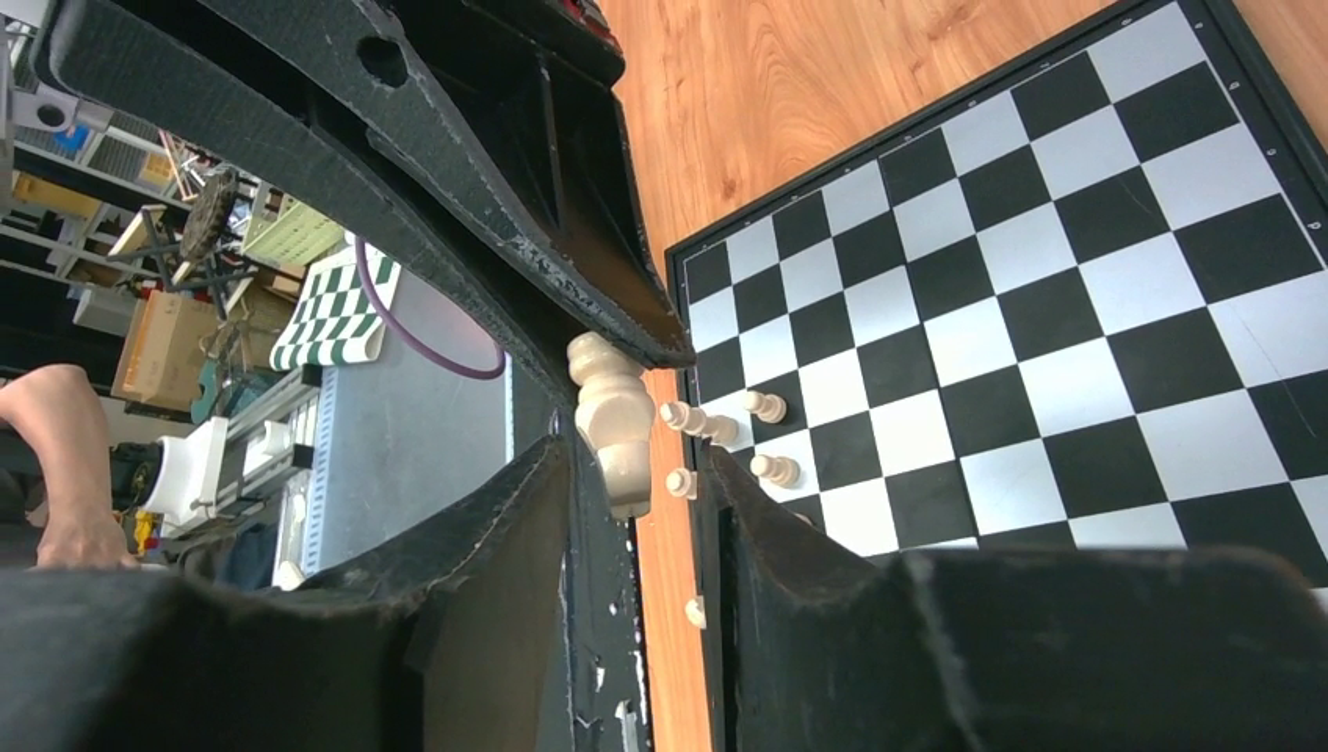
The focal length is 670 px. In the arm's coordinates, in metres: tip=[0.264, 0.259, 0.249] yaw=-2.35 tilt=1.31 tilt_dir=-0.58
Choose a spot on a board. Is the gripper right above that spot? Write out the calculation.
Board: pixel (1021, 298)
Spot straight below the gripper: (938, 544)
Gap right in the picture: about 0.055 m
Gap up in the picture: about 0.106 m
Picture right, in the arm's axes = (cos(yaw), sin(yaw)) = (cos(-2.35), sin(-2.35)) = (-0.703, -0.711)
Picture up, in the arm's axes = (-sin(yaw), cos(yaw)) = (0.711, -0.703)
Move = gap right * picture right + gap up * picture up = 0.055 * (-0.703, -0.711) + 0.106 * (0.711, -0.703) = (0.037, -0.114) m
New position = tip + move = (0.264, 0.259) + (0.037, -0.114) = (0.301, 0.145) m
Length of the move = sqrt(0.037^2 + (-0.114)^2) = 0.120 m
Lined up (within 0.02 m)? 0.120 >= 0.02, so no
